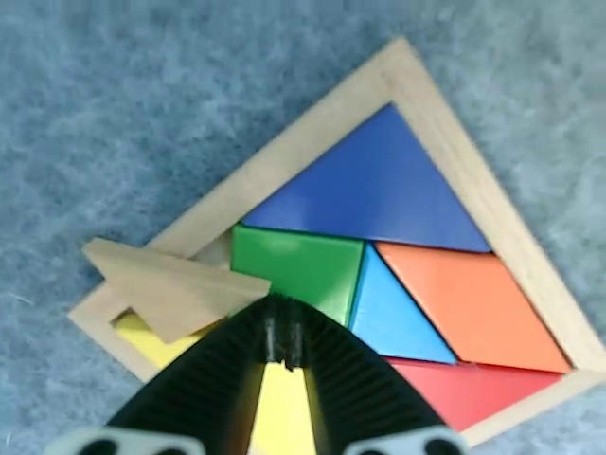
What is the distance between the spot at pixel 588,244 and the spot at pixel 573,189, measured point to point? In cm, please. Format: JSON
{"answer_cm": 2}

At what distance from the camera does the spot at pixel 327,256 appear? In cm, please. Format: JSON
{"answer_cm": 12}

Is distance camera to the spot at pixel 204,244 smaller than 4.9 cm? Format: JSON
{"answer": false}

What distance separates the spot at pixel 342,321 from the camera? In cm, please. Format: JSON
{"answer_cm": 12}

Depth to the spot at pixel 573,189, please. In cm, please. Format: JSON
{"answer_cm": 12}

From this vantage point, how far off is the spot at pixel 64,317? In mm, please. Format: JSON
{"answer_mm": 137}

